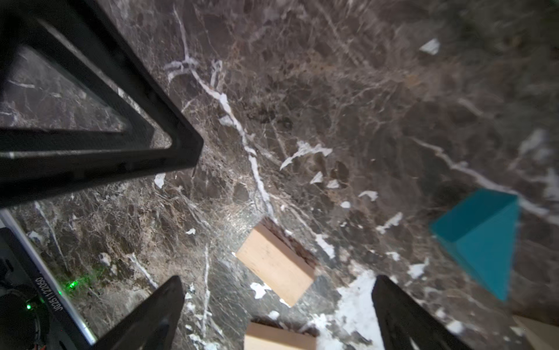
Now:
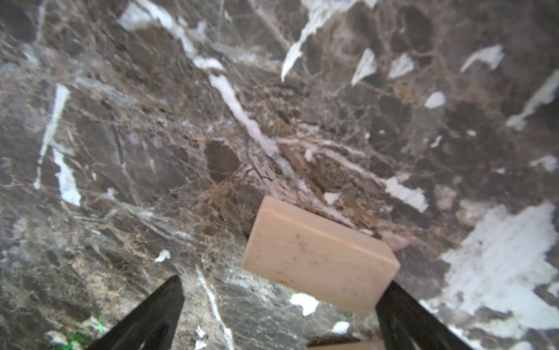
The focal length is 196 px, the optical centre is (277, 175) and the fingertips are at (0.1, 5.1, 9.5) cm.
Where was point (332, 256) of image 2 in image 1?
[281, 263]
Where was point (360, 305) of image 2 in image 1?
[289, 297]
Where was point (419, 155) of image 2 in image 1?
[334, 228]
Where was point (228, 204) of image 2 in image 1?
[236, 216]
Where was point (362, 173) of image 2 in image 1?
[305, 226]
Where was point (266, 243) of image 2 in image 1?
[251, 245]
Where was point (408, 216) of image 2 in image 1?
[324, 258]
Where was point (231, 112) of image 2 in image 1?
[253, 174]
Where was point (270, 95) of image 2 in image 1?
[273, 174]
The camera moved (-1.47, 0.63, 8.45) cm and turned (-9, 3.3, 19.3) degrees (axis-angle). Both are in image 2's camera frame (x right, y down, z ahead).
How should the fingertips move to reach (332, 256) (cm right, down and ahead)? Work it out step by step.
Same point in image 1: (281, 263)
Lens distortion: small, but non-square pixels can throw off triangulation
Estimated depth ≈ 7.9 cm
Right of the camera ≈ 2.2 cm
Down from the camera ≈ 3.0 cm
Offset = (right, down, depth) − fingertips = (2.2, 3.0, 7.9) − (0.1, 5.1, 9.5) = (2.1, -2.1, -1.6) cm
If I closed now, would that point be between the fingertips? no
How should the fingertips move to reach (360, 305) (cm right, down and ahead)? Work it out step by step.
Same point in image 1: (289, 297)
Lens distortion: small
Without the rotation = (289, 297) rotated by (9, -3.3, -19.3) degrees = (309, 250)
Shift in y = 250 − 305 = -55 px
Pixels from centre = 250 − 175 = 75 px
Depth = (focal length × move down − pixels from centre × move ahead) / shift = (196 × 0.63 − 75 × 8.45) / (-55) = (123.48 − 633.75) / (-55) = -510.27 / (-55) = 9.3 cm
Right of the camera ≈ 3.9 cm
Down from the camera ≈ 5.7 cm
Offset = (right, down, depth) − fingertips = (3.9, 5.7, 9.3) − (0.1, 5.1, 9.5) = (3.8, 0.6, -0.2) cm
If I closed now, would that point be between the fingertips? maybe
